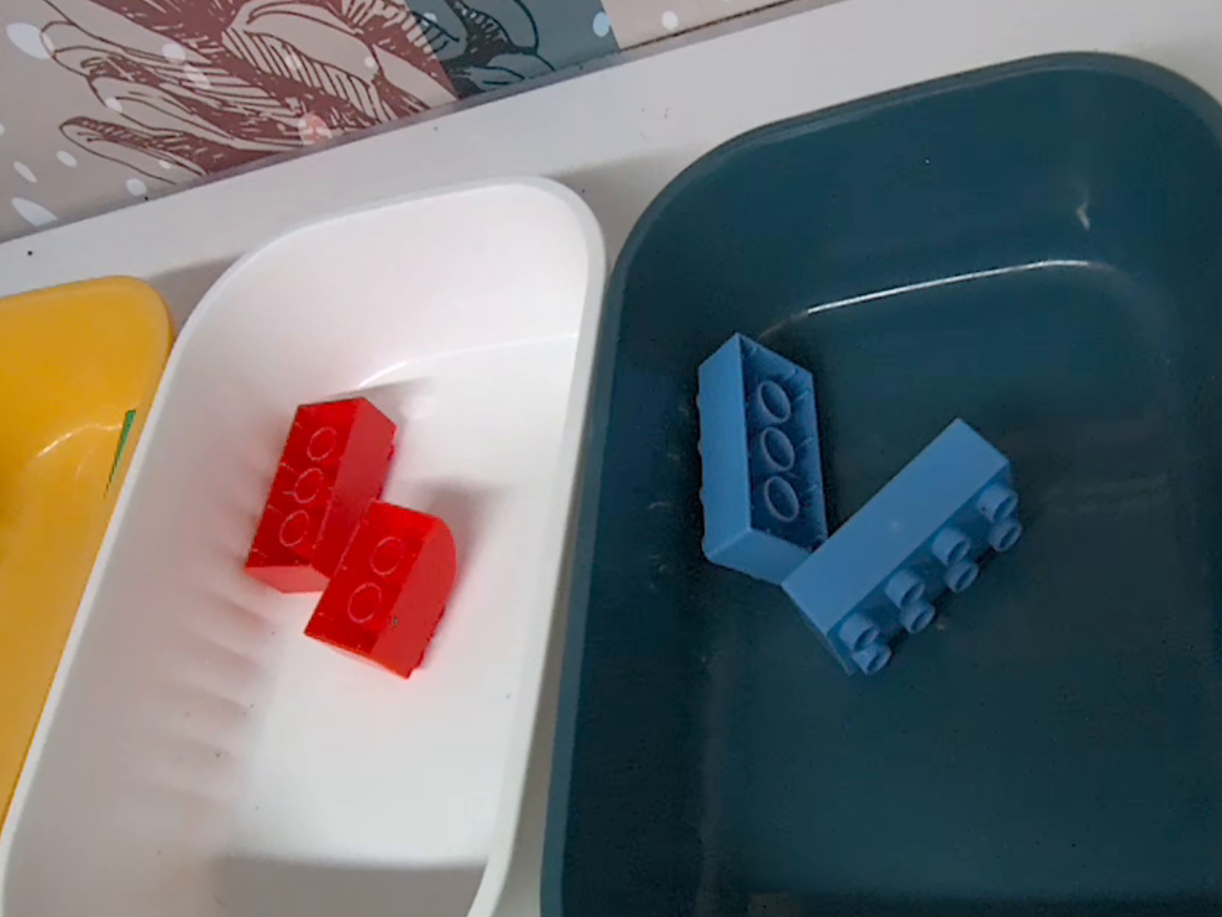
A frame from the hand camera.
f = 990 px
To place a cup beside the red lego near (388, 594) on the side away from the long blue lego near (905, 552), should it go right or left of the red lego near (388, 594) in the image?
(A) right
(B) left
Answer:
B
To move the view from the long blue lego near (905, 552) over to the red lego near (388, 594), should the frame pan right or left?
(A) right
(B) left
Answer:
B
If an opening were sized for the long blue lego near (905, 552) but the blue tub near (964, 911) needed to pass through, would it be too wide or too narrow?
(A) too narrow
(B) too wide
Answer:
A
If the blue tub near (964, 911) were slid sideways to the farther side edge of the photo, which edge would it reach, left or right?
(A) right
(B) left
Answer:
B
